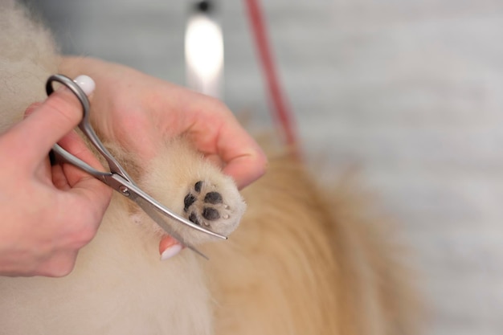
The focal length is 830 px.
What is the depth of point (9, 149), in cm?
47.5
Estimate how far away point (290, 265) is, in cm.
72.9
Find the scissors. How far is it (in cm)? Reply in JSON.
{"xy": [118, 171], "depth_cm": 54.6}
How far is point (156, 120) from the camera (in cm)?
61.6
